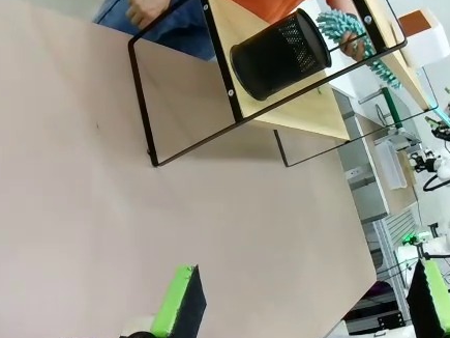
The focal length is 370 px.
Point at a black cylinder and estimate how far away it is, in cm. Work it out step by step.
Position in the image: (289, 51)
Edge pixels: (237, 77), (321, 33)
Apparent span = sqrt((321 - 237)^2 + (77 - 33)^2) = 95 px
Actual span ≈ 11.0 cm
Depth = focal length * actual span / apparent span = 370 * 11.0 / 95 = 42.8 cm
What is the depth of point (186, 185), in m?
0.606
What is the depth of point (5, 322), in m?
0.276
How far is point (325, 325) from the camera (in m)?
0.835
